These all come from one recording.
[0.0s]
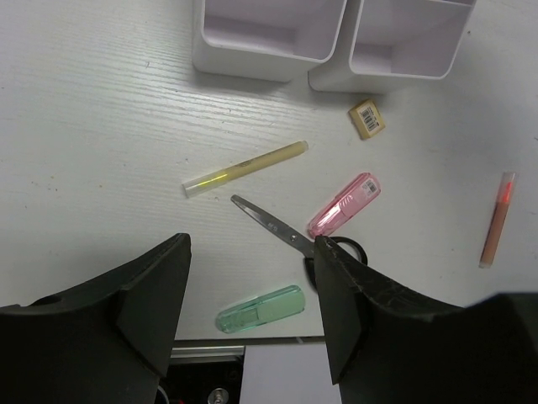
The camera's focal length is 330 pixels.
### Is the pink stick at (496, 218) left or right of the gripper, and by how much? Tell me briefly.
It's 0.287m right.

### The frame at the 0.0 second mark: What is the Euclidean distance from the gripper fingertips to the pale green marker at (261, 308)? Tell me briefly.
Approximately 0.182m.

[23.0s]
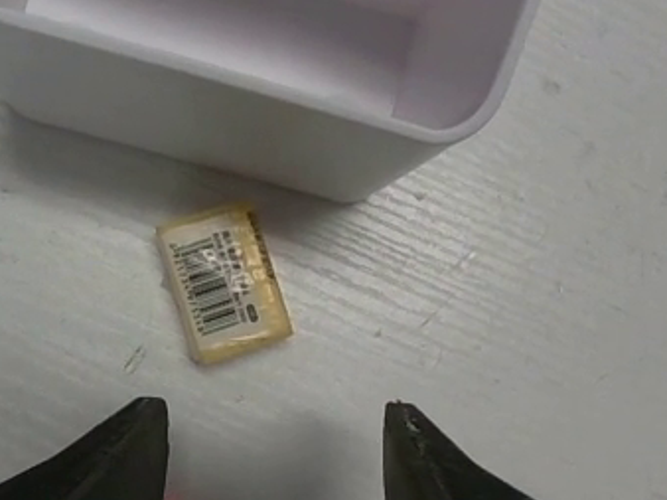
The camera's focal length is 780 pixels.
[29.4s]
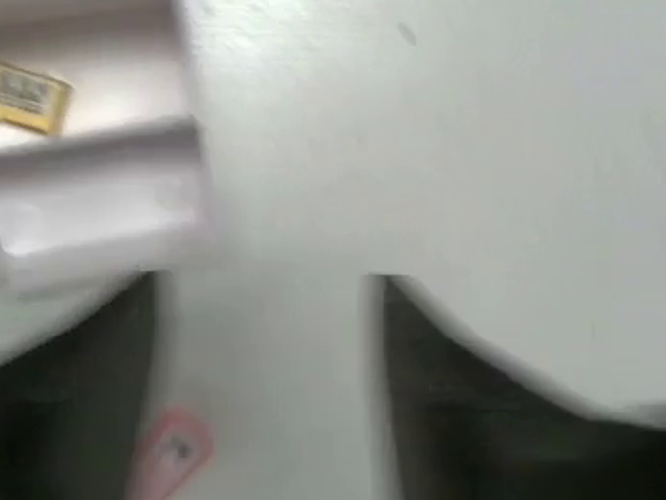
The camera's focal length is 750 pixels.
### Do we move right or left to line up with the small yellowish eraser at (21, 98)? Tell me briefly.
The answer is left.

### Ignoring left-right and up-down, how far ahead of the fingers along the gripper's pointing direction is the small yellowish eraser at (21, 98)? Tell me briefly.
0.140m in the pointing direction.

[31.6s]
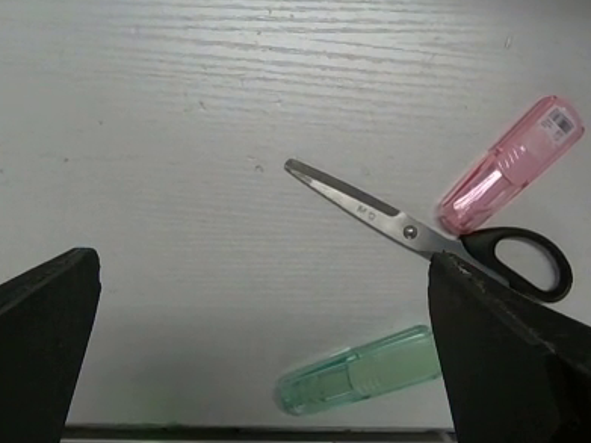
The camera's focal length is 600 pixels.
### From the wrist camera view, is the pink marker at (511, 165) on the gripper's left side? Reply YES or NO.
NO

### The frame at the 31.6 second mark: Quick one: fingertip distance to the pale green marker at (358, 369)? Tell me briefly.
Close to 0.168m.

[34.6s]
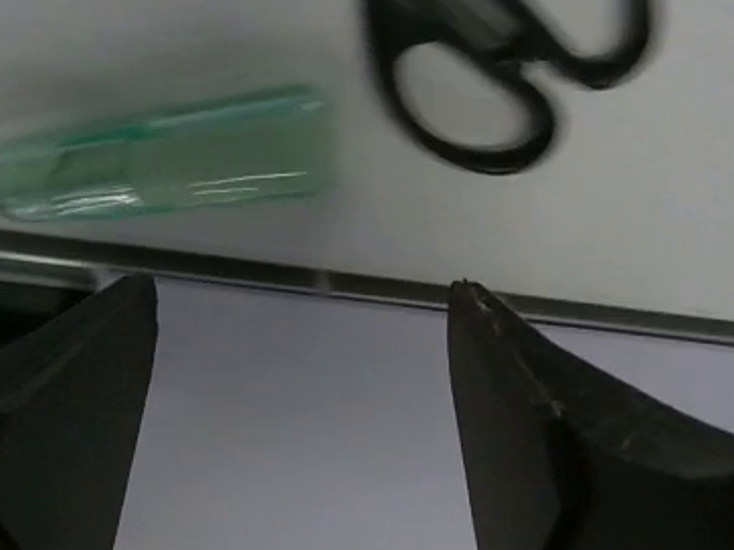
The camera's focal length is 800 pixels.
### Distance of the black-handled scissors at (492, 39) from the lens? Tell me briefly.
Depth: 0.182m.

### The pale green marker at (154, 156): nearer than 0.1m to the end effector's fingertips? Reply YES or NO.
YES

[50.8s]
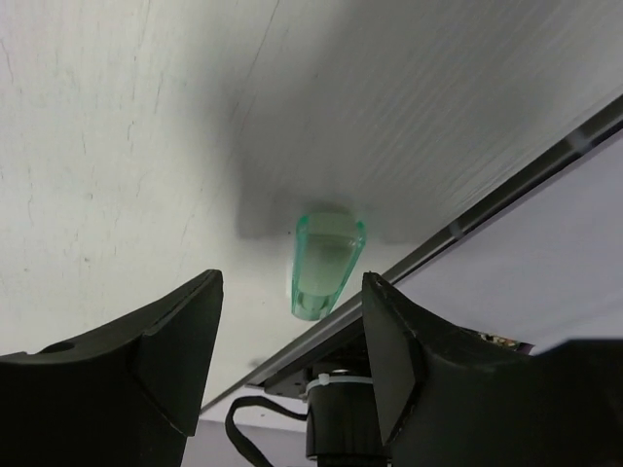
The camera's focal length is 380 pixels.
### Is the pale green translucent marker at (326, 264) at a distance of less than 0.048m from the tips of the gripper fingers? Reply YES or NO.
YES

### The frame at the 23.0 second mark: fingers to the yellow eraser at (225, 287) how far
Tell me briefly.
Close to 0.035m.

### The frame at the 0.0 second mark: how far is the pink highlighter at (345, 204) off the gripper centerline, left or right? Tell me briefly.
Close to 0.086m right.

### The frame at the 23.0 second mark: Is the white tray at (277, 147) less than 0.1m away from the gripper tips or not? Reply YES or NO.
YES

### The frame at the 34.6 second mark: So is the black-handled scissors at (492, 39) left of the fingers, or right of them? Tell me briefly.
Should be right.

